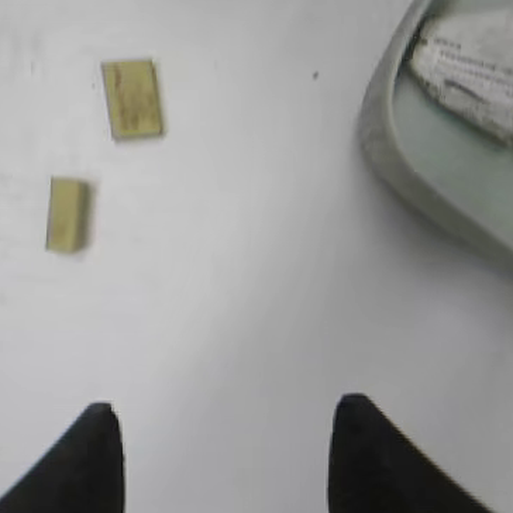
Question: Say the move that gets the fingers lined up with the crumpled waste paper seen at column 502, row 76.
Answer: Move 11.6 centimeters right and 3.9 centimeters up to align with the crumpled waste paper seen at column 502, row 76.

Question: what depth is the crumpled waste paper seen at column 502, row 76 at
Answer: The camera is 28.8 centimeters from the crumpled waste paper seen at column 502, row 76.

